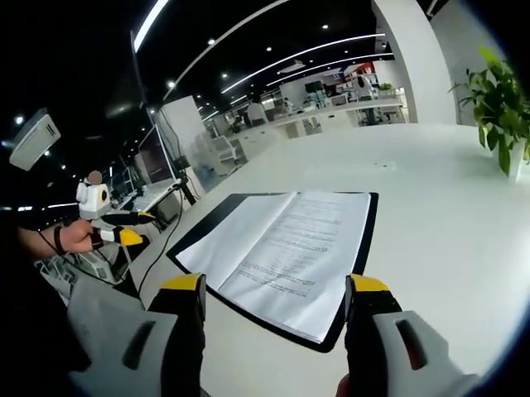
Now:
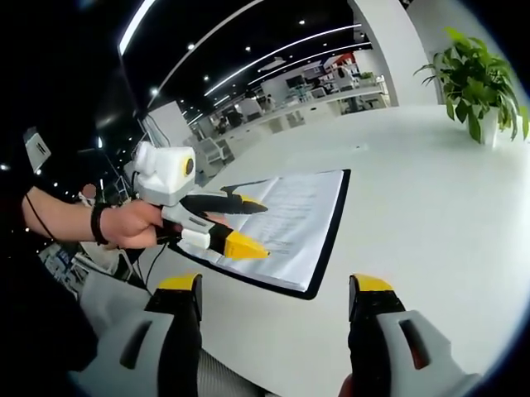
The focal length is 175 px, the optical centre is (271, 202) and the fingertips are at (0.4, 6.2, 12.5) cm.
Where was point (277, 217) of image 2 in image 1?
[293, 245]
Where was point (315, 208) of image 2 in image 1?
[339, 239]
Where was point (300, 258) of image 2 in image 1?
[318, 304]
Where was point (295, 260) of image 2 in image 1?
[313, 306]
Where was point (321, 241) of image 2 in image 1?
[345, 285]
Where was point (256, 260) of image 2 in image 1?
[266, 298]
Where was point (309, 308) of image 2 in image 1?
[324, 359]
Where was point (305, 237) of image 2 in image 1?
[326, 276]
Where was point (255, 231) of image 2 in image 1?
[266, 258]
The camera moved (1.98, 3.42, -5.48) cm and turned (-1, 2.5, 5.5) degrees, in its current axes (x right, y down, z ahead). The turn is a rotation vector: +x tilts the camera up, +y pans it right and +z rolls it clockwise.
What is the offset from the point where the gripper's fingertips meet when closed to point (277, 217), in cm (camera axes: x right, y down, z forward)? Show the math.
Match in image 1: (293, 245)
Lens distortion: small
With the camera's turn undone = (293, 245) rotated by (1, -2.5, -5.5) degrees = (289, 240)
Shift in y = 240 − 217 = 23 px
Pixels from centre = 240 − 202 = 38 px
Depth = (focal length × move down − pixels from centre × move ahead) / shift = (175 × 3.42 − 38 × (-5.48)) / 23 = (598.5 − (-208.24)) / 23 = 806.74 / 23 = 35.1 cm
Right of the camera ≈ 1.3 cm
Down from the camera ≈ 3.2 cm
Offset = (right, down, depth) − fingertips = (1.3, 3.2, 35.1) − (0.4, 6.2, 12.5) = (0.9, -3.0, 22.6) cm
Would closing now pinch that exact spot? no
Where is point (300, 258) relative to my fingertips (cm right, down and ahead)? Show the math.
Match in image 1: (318, 304)
Lens distortion: too large to triangulate
Estimated depth ≈ 23.5 cm
Right of the camera ≈ 4.0 cm
Down from the camera ≈ 7.9 cm
Offset = (right, down, depth) − fingertips = (4.0, 7.9, 23.5) − (0.4, 6.2, 12.5) = (3.6, 1.7, 11.0) cm
Would closing now pinch that exact spot? no
